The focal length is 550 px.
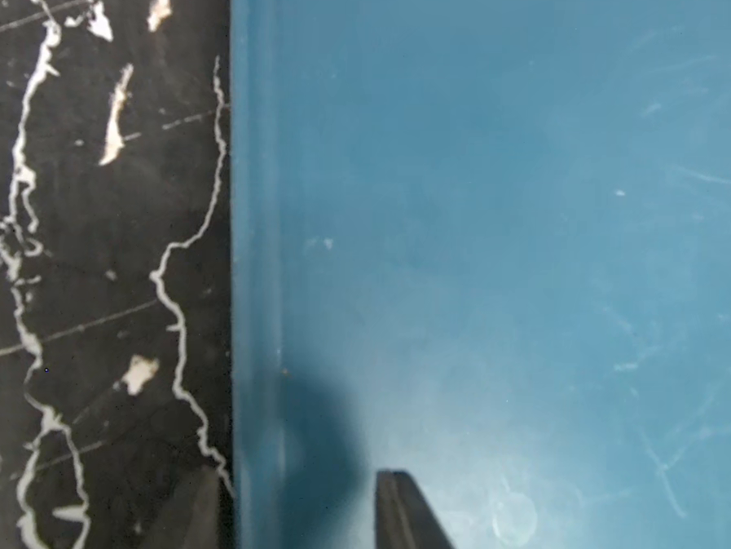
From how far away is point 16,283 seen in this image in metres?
0.093

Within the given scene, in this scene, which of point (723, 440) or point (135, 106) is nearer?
point (135, 106)

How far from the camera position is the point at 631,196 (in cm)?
13.0

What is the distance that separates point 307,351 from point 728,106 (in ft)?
0.380

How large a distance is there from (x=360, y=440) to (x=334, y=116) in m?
0.060

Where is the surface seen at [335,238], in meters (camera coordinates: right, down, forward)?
(-0.007, -0.007, 0.109)

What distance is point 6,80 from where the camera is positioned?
3.53 inches

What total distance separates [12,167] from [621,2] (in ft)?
0.449

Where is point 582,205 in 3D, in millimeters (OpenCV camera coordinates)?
(47, -15, 126)

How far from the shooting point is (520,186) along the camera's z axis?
122 millimetres

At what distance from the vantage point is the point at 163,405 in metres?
0.102

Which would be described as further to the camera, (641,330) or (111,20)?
(641,330)

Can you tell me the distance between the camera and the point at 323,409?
108 mm

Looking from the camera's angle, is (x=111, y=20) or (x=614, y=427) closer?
(x=111, y=20)

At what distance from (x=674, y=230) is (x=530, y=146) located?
0.039 meters

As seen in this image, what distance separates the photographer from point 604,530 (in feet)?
0.414

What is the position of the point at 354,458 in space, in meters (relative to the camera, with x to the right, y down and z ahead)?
(-0.003, 0.032, 0.110)

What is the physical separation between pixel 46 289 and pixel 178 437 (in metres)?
0.035

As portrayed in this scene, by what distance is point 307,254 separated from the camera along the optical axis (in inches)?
4.21

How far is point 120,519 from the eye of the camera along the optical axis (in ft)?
0.331

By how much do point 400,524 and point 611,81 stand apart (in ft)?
0.329
